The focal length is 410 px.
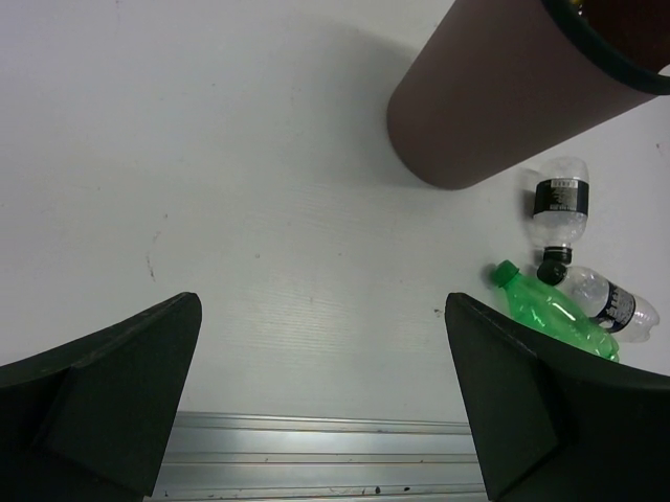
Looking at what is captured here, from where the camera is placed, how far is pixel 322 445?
1.243 ft

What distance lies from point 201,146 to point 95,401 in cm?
35.4

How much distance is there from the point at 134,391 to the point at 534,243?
52.3cm

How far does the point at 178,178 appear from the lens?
38.8 centimetres

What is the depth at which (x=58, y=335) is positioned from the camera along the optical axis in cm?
32.7

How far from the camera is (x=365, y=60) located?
1.632 ft

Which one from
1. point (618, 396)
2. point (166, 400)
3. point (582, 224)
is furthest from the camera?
point (582, 224)

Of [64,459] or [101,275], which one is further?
[101,275]

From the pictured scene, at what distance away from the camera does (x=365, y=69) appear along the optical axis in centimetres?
49.4

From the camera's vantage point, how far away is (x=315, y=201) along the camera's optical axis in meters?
0.431

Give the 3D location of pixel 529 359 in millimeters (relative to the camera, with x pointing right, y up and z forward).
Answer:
(40, -21, 85)

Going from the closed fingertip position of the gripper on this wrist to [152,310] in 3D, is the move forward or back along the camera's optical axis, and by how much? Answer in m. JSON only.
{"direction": "back", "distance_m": 0.025}

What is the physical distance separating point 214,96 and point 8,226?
0.716ft

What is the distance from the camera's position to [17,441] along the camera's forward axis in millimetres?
67

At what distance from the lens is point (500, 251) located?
503 mm

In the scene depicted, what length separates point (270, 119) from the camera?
0.435m

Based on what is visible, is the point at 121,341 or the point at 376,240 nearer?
the point at 121,341

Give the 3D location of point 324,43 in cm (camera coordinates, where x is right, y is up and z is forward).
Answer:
(-1.6, 25.3, 48.1)

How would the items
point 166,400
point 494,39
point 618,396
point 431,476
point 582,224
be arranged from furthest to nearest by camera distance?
point 582,224 → point 431,476 → point 494,39 → point 166,400 → point 618,396

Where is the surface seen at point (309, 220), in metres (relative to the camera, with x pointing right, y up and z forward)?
(-0.029, 0.038, 0.424)

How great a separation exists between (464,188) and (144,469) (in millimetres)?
469

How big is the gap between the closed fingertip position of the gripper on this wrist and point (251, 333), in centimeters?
24.7

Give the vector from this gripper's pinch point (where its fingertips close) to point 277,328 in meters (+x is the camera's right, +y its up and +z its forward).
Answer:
(-0.051, -0.052, 0.239)

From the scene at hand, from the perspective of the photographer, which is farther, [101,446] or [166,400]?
[166,400]

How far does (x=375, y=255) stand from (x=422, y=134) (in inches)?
5.35

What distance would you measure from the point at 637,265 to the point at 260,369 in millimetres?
553

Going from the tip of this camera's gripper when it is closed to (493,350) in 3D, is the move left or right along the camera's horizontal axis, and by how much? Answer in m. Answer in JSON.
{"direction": "right", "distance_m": 0.046}
